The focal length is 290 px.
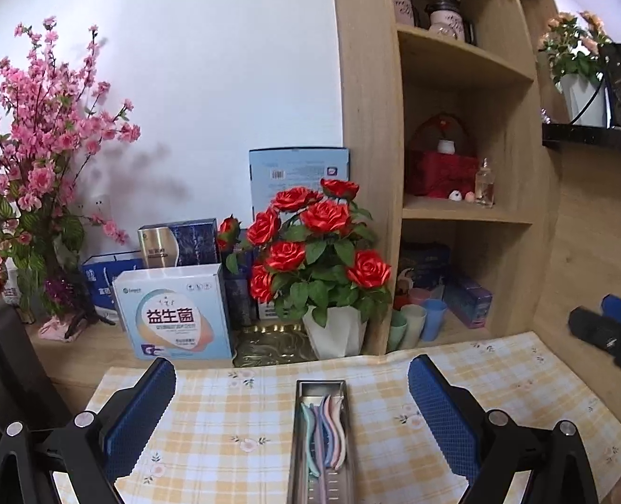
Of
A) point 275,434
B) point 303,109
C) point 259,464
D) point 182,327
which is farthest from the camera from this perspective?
point 303,109

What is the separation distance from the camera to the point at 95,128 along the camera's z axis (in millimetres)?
537

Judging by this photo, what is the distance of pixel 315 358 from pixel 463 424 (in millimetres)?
658

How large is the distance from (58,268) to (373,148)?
102.4 centimetres

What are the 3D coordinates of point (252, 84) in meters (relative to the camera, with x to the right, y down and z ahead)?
(-0.162, -0.497, 0.742)

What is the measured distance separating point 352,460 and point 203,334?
0.458 metres

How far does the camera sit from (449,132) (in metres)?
0.791

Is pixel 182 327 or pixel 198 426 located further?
pixel 182 327

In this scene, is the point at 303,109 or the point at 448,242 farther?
the point at 448,242

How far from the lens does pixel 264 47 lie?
70.6 centimetres

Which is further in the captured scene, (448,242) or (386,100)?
(448,242)

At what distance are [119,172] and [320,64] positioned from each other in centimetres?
71.0

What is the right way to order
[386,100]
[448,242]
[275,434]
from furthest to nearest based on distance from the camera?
[448,242], [386,100], [275,434]

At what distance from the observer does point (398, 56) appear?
43.3cm

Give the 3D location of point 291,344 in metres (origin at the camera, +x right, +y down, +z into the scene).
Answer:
(-0.050, 0.247, 0.749)

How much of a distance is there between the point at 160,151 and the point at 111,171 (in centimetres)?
18.9

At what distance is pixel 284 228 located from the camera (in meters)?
0.518

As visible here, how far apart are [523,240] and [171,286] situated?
0.897 m

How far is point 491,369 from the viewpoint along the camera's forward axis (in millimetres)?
570

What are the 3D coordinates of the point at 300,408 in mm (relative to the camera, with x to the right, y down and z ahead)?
(-15, 276, 461)

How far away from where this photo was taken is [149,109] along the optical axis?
28.18 inches

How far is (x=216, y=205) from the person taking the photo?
2.756ft

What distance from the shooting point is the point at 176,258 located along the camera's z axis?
0.695 metres
